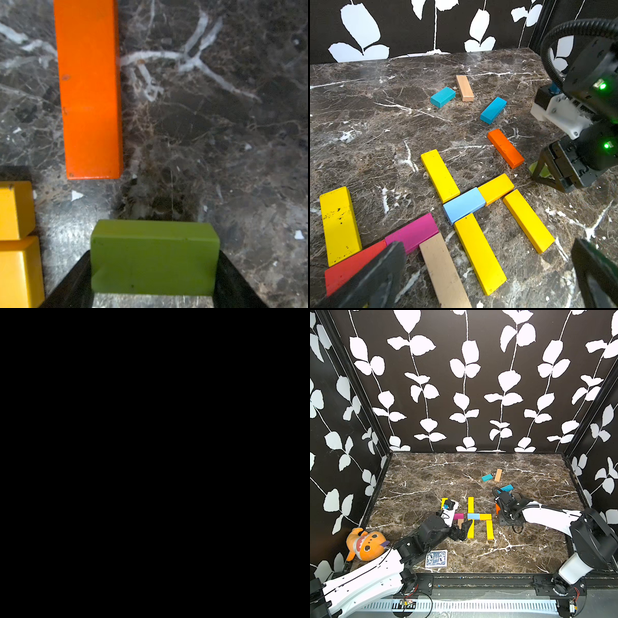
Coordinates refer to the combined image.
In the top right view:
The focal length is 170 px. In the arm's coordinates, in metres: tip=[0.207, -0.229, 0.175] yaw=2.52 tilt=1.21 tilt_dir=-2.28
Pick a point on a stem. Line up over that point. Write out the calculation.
Stem: pixel (412, 231)
Going straight down, the gripper lands at: (459, 283)
Gap right in the picture ≈ -0.067 m
Gap up in the picture ≈ 0.050 m
Picture right, in the arm's axes = (cos(yaw), sin(yaw)) = (cos(2.52), sin(2.52)) = (-0.813, 0.582)
Picture up, in the arm's axes = (-sin(yaw), cos(yaw)) = (-0.582, -0.813)
Move = gap right · picture right + gap up · picture up = -0.067 · (-0.813, 0.582) + 0.050 · (-0.582, -0.813) = (0.025, -0.080) m
Target = tip + move = (0.207, -0.229) + (0.025, -0.080) = (0.232, -0.309) m
Distance to move = √(0.025² + (-0.080)²) = 0.084 m
Already lined up (within 0.02 m)? 0.084 ≥ 0.02, so no
